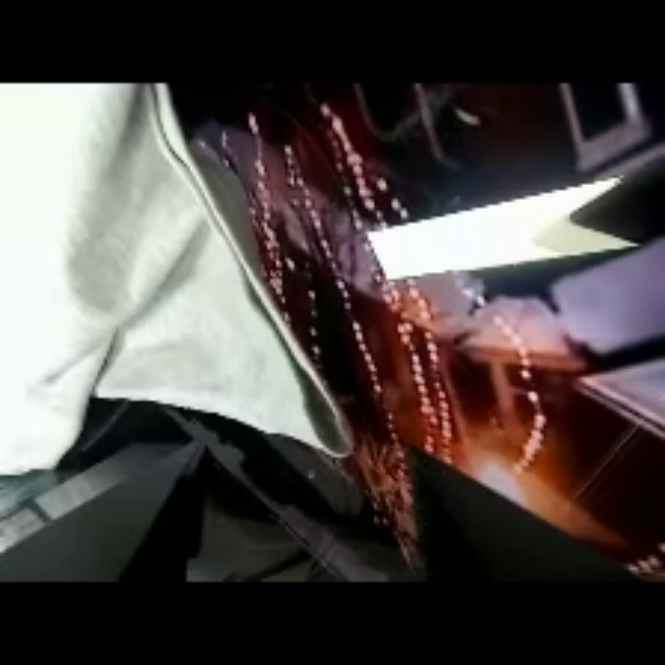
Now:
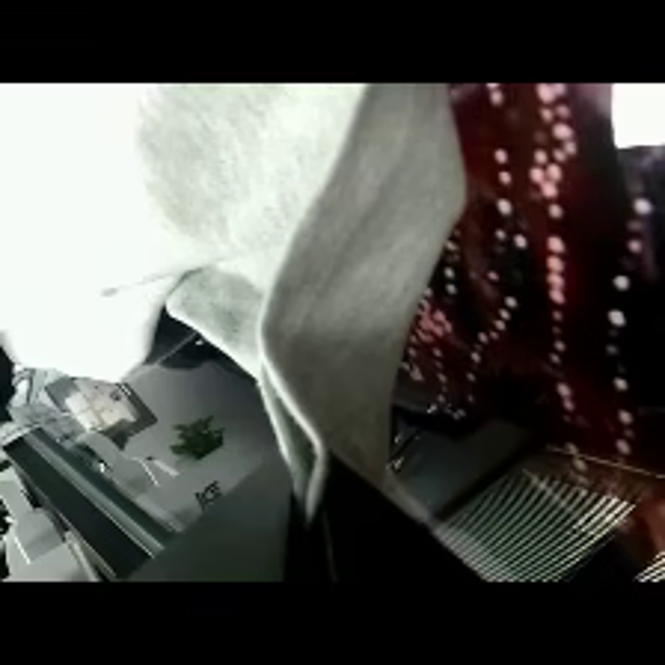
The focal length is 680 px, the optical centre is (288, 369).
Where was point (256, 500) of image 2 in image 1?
on the gripper
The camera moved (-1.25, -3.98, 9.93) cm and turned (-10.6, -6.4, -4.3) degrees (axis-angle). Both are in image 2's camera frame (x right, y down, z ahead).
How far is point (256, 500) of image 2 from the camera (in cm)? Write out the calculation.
Same point in image 1: it moves with the camera, so can't triangulate
Estimated depth ≈ 12.4 cm
